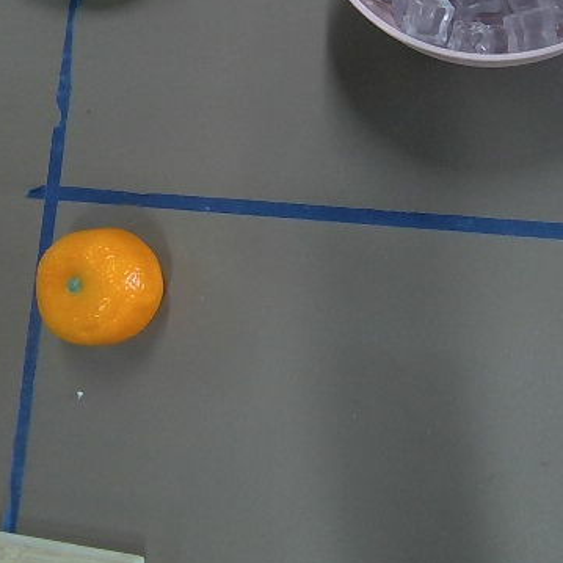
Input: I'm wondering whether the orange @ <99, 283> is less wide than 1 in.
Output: no
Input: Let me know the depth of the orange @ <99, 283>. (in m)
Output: about 0.430 m
